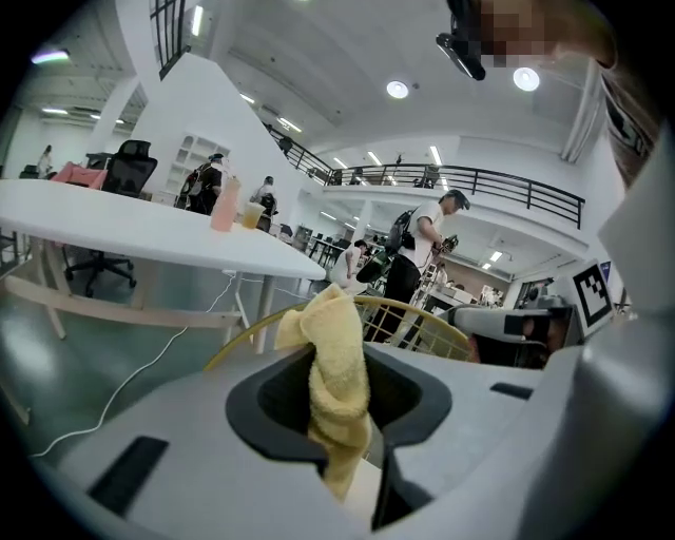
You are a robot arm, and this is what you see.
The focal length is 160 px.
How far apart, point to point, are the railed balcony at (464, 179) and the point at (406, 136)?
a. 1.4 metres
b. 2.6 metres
b. 2.6 metres
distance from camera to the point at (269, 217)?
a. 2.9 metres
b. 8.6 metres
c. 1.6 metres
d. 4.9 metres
a. 2.9 metres
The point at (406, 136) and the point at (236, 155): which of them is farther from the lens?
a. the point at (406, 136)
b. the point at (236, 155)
a. the point at (406, 136)
